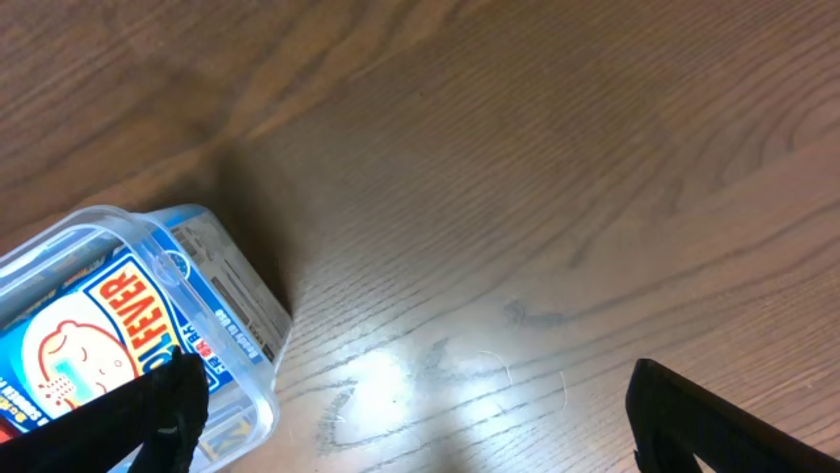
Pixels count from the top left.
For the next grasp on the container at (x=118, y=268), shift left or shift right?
Left
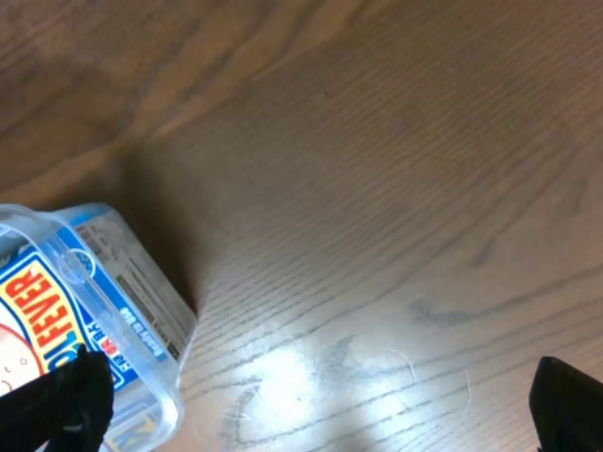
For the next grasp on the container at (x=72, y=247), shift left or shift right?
Left
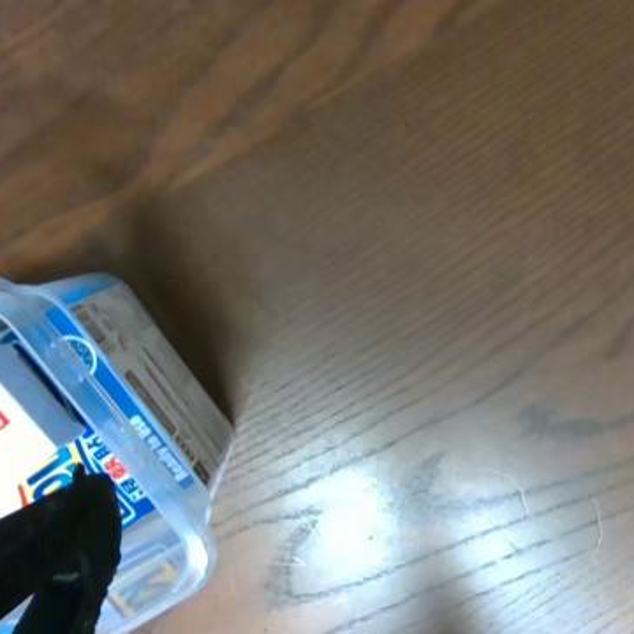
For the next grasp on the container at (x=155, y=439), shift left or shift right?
Left
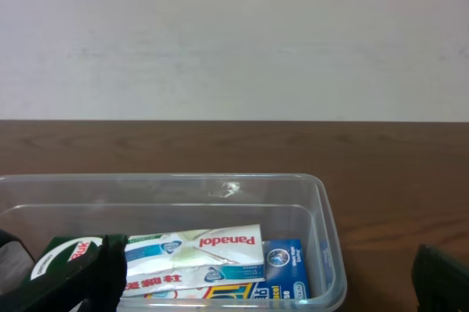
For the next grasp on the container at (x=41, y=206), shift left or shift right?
Left
